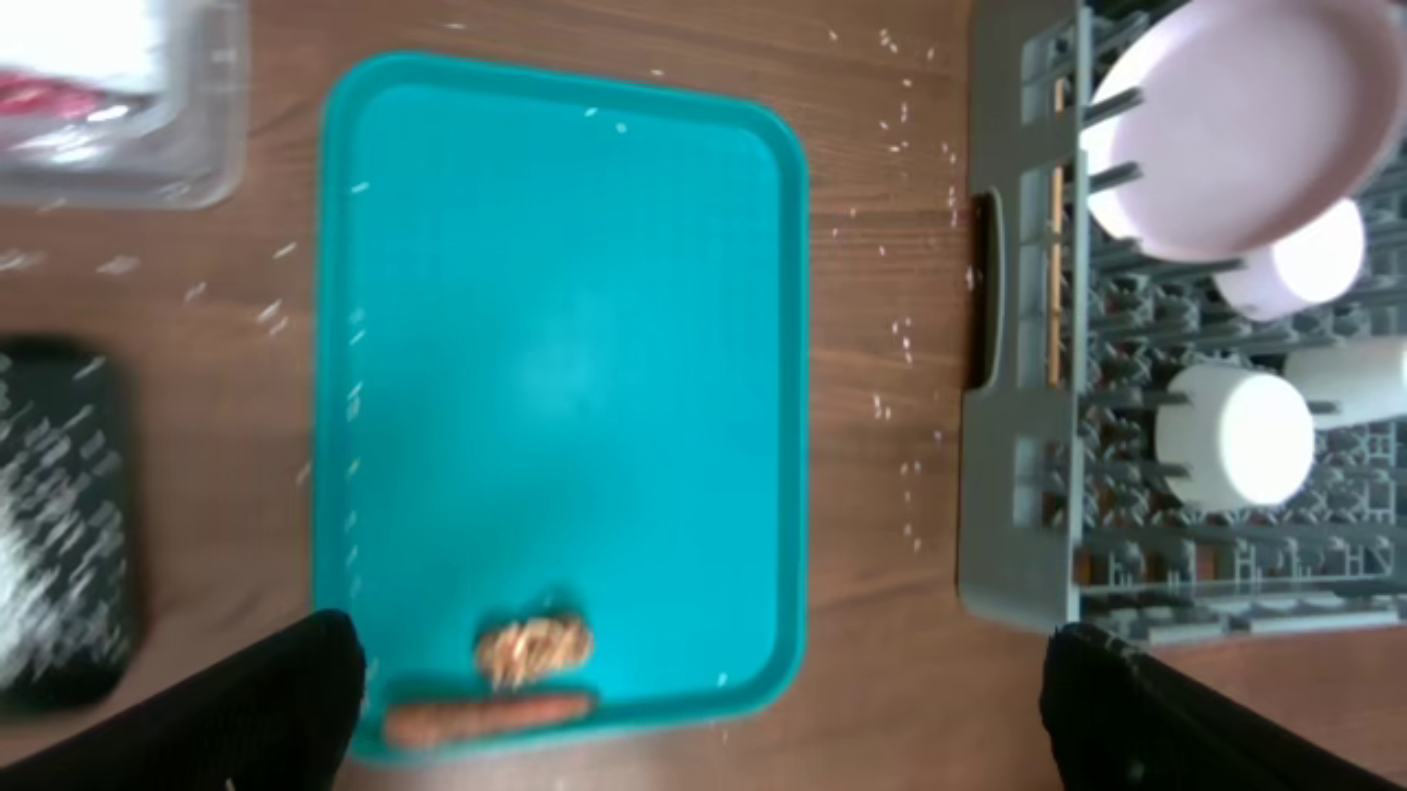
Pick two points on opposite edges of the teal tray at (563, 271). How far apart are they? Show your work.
Actual size ≈ 30.5 cm
Edges: (317, 408), (805, 408)
Apparent size = 805 - 317 = 488 px
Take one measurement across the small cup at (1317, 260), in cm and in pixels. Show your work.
Actual size ≈ 11.1 cm
Edges: (1237, 308), (1364, 234)
Apparent size = sqrt((1364 - 1237)^2 + (308 - 234)^2) = 147 px
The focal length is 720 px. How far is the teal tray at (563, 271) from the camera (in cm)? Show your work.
Depth = focal length * actual size / apparent size = 720 * 30.5 / 488 = 45.0 cm
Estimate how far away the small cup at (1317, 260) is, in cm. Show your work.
Depth = focal length * actual size / apparent size = 720 * 11.1 / 147 = 54.4 cm
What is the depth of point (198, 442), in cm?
39.3
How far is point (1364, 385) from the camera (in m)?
0.535
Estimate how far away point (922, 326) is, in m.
0.544
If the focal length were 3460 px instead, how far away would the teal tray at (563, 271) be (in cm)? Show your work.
Depth = focal length * actual size / apparent size = 3460 * 30.5 / 488 = 216.2 cm
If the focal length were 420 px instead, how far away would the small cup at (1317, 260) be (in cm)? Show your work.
Depth = focal length * actual size / apparent size = 420 * 11.1 / 147 = 31.7 cm
